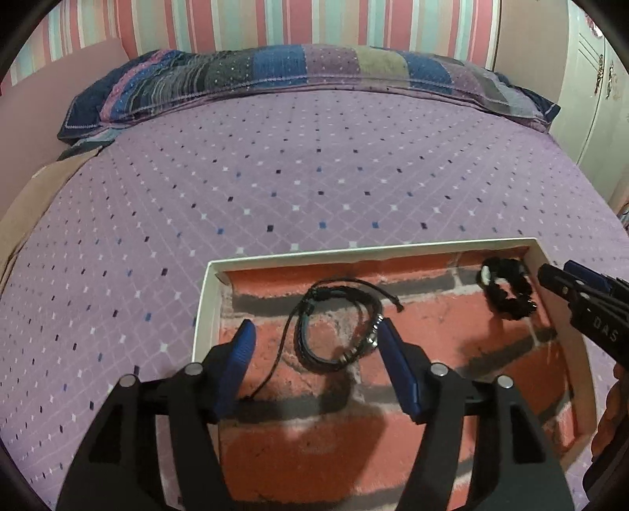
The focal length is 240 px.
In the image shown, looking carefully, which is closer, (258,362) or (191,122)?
(258,362)

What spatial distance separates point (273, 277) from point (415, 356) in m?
0.130

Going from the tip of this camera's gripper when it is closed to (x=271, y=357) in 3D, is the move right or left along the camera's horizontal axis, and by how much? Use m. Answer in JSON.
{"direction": "left", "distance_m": 0.030}

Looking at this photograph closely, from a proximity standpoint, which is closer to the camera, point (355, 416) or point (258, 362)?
point (355, 416)

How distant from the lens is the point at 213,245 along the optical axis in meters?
0.228

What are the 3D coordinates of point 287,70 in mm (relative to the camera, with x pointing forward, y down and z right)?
(563, -562, -82)

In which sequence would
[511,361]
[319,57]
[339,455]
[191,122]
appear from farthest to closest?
1. [319,57]
2. [191,122]
3. [511,361]
4. [339,455]

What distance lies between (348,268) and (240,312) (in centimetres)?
9.1

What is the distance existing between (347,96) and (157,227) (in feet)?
1.873

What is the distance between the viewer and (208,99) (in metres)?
0.585

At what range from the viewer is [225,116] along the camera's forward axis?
1.589ft

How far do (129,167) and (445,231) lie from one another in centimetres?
55.7

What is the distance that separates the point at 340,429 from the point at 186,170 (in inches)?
15.16

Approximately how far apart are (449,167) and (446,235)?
0.160 metres

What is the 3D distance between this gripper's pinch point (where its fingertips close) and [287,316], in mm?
52

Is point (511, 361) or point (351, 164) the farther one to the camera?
point (351, 164)

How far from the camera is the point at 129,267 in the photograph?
21.2 cm

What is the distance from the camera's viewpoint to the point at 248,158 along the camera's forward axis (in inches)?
12.91

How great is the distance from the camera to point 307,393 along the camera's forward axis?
5.64 inches

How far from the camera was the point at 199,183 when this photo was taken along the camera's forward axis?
298mm

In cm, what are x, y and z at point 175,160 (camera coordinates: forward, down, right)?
(35.5, -17.4, -24.7)

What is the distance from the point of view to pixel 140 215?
26.6cm

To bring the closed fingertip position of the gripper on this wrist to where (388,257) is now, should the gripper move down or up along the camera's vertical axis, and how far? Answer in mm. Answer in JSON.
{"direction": "up", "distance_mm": 35}

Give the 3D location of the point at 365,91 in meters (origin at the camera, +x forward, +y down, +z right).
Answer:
(0.590, -0.498, 0.151)

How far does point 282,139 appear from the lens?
365mm

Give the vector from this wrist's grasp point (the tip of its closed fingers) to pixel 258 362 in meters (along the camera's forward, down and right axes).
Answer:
(0.026, 0.039, -0.039)

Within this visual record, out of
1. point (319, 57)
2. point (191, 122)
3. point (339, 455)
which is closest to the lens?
point (339, 455)
